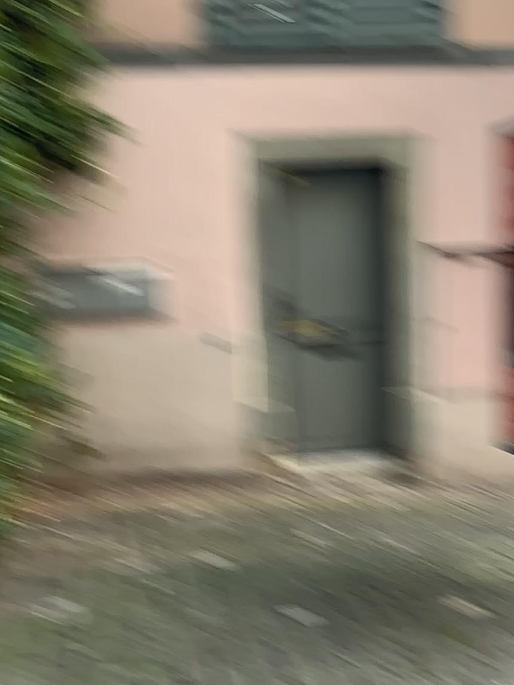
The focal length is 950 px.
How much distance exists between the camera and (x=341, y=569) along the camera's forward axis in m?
4.07

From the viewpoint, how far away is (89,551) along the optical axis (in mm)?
4306

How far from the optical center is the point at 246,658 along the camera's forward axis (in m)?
3.08

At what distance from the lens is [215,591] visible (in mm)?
3753

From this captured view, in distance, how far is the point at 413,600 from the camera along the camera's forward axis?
3667 mm

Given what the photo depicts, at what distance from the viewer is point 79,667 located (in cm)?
300

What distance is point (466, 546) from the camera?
4406mm

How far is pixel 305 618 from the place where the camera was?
3462 mm
